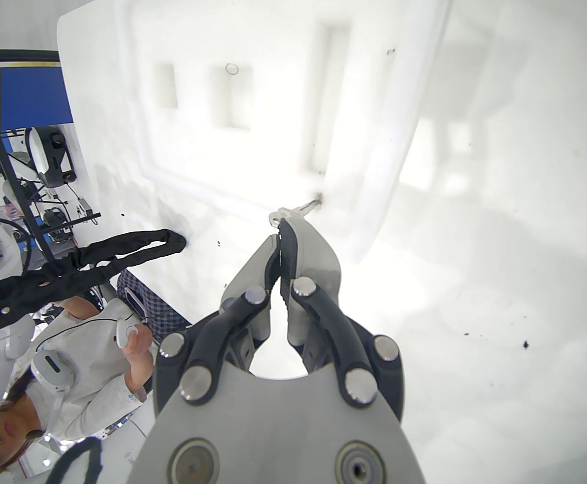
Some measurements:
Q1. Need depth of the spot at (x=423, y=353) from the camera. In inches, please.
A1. 8.3in

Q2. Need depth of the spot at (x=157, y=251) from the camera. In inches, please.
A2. 13.2in

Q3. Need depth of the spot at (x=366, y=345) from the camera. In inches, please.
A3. 2.8in

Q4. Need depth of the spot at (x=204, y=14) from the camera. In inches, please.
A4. 6.3in

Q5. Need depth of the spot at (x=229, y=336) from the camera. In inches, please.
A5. 2.8in

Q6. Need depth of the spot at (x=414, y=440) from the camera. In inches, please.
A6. 10.5in

